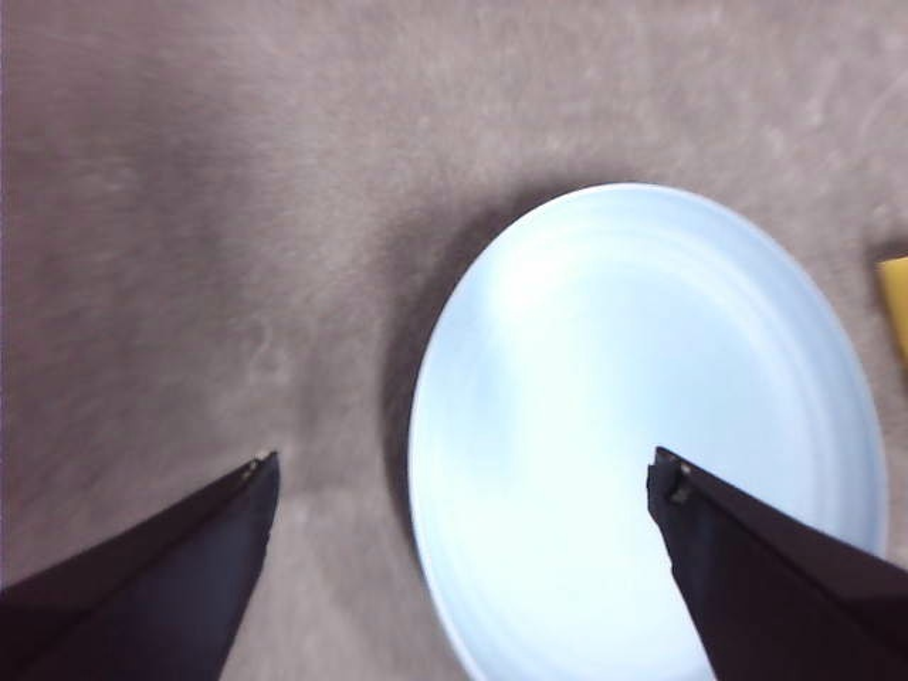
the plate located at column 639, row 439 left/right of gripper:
Right
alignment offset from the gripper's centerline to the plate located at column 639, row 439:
Right: 6.8 cm, down: 5.2 cm
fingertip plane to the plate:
10.7 cm
